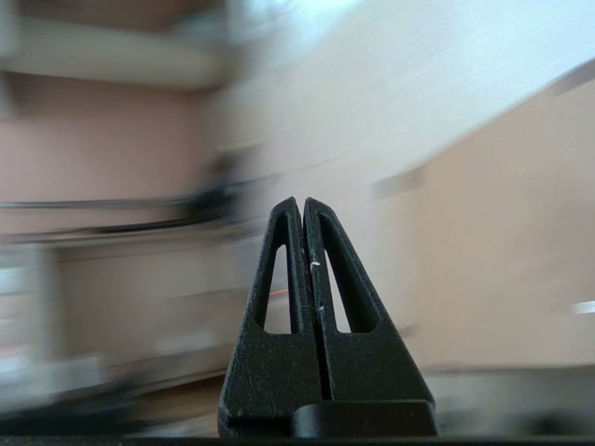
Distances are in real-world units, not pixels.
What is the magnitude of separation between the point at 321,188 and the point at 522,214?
23.61 inches

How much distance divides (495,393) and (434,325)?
25.4cm

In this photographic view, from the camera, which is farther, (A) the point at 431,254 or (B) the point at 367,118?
(B) the point at 367,118

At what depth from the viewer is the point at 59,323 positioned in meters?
1.309

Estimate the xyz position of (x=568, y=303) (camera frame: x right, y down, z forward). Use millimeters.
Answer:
(271, 81, 421)

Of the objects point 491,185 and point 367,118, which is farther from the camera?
point 367,118

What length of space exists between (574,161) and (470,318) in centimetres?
20.8

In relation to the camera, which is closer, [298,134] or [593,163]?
[593,163]

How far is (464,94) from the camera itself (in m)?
0.716

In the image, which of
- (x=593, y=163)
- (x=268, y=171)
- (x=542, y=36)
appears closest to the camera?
(x=593, y=163)

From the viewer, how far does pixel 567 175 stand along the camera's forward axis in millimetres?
451

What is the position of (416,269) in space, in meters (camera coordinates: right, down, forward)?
(0.169, 0.067, 0.589)

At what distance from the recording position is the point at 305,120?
1.075 meters

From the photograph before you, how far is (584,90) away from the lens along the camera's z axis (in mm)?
458

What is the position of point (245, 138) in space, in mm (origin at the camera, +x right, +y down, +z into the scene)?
(-178, -284, 1344)

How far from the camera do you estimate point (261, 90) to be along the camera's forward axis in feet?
4.060

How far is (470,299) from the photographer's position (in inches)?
20.12

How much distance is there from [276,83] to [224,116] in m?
0.348

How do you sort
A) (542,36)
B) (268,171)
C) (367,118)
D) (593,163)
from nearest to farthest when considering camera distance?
(593,163)
(542,36)
(367,118)
(268,171)

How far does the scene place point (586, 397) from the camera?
0.583 m

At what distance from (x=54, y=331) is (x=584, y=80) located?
4.918 feet

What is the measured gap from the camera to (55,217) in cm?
134.0

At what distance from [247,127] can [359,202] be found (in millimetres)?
562
